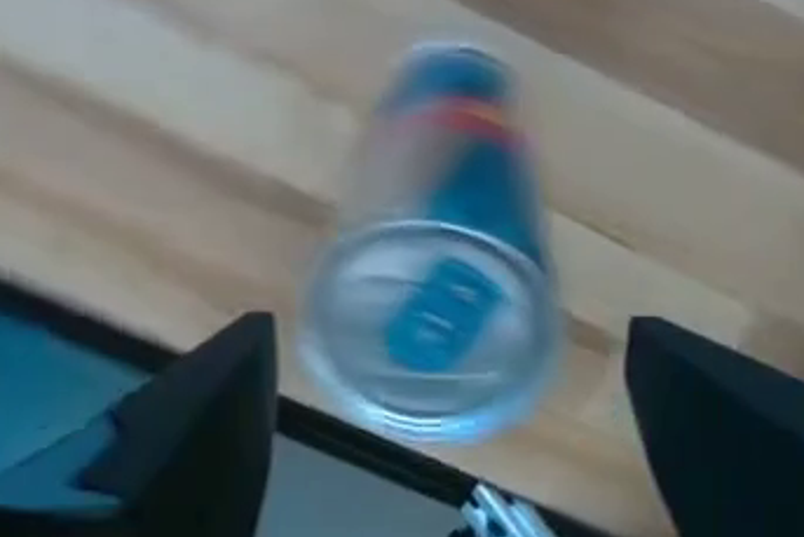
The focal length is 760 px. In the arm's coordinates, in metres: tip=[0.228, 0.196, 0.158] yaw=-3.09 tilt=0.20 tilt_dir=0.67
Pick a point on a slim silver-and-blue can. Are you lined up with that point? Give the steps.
Slim silver-and-blue can: at (432, 249)
Going straight down, the gripper lands at: (488, 205)
Error right in the image ~ -0.010 m
Error up in the image ~ -0.006 m
Image right, in the arm's axes = (cos(yaw), sin(yaw)) = (cos(-3.09), sin(-3.09)) = (-0.999, -0.052)
Image up, in the arm's axes = (-sin(yaw), cos(yaw)) = (0.052, -0.999)
Move = error right * image right + error up * image up = -0.010 * (-0.999, -0.052) + (-0.006) * (0.052, -0.999) = (0.010, 0.007) m
New position = tip + move = (0.228, 0.196) + (0.010, 0.007) = (0.238, 0.203) m
Length of the move = sqrt(0.010**2 + 0.007**2) = 0.012 m
Lined up (within 0.02 m)? 0.012 < 0.02, so yes
